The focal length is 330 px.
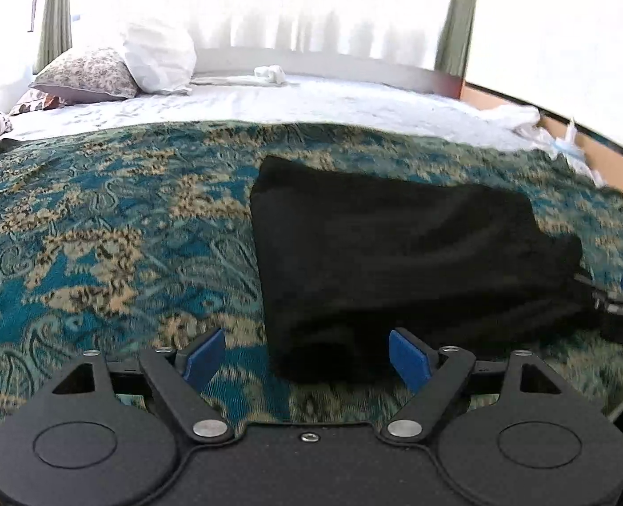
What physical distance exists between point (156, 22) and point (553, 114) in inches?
59.59

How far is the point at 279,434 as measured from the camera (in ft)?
0.195

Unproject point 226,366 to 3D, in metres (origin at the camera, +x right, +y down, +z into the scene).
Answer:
(-0.047, 0.063, 0.172)

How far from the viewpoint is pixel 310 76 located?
1.550 m

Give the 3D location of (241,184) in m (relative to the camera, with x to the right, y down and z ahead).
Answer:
(-0.078, -0.077, 0.366)

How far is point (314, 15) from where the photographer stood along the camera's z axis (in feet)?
4.524

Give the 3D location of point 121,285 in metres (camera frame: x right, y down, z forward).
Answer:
(-0.136, 0.024, 0.210)

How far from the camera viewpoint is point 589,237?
368mm

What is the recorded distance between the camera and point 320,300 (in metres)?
0.175

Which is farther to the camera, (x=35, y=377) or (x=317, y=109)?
(x=317, y=109)

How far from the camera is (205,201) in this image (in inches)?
12.76

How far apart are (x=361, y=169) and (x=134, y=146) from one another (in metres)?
0.355

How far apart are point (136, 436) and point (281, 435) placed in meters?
0.029

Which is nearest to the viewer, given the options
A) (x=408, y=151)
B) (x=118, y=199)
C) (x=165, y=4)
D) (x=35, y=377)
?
(x=35, y=377)

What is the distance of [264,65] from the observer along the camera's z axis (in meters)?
1.481

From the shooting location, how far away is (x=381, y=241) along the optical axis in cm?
27.3

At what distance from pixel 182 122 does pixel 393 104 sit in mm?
743

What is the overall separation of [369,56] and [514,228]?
1.620m

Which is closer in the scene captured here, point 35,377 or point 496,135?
point 35,377

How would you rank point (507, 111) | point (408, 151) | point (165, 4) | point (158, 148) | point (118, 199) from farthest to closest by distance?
point (165, 4), point (507, 111), point (408, 151), point (158, 148), point (118, 199)

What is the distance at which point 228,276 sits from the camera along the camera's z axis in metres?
0.235

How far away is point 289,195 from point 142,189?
17.1 centimetres

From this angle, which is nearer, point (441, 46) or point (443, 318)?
point (443, 318)
